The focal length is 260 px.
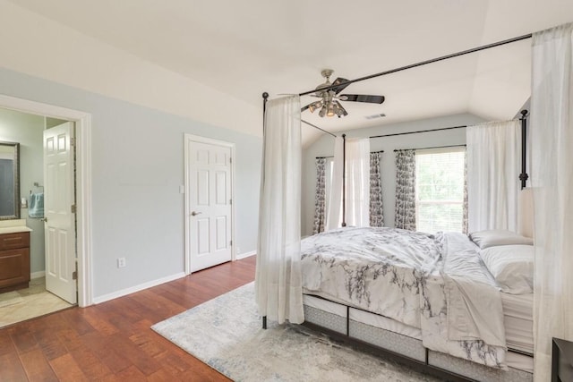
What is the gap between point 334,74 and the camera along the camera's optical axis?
326 cm

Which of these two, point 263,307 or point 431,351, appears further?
point 263,307

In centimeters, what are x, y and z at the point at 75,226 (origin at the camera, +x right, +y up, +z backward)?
(-238, -40, -289)

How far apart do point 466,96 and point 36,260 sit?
684 centimetres

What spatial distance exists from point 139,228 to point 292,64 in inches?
111

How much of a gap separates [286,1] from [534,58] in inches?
65.5

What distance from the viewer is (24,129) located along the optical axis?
3.73m

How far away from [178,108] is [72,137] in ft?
4.31

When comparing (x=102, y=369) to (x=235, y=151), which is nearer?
(x=102, y=369)

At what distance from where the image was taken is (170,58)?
9.52 ft

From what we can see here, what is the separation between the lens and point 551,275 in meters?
1.31

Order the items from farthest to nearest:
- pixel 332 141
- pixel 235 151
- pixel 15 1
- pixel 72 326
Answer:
pixel 332 141 → pixel 235 151 → pixel 72 326 → pixel 15 1

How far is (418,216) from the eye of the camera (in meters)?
5.23

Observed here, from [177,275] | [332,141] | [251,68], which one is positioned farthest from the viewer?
[332,141]

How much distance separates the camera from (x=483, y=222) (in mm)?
3404

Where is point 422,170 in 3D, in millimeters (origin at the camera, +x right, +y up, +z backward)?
(2739, 416, -5188)

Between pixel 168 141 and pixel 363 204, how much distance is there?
3334mm

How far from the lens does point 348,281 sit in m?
2.06

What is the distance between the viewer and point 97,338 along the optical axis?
7.46ft

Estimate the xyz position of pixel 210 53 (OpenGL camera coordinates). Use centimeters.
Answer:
(-82, 150, -279)

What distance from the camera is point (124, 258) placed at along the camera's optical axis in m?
3.22

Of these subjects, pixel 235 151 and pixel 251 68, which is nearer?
pixel 251 68

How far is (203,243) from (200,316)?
5.50 ft
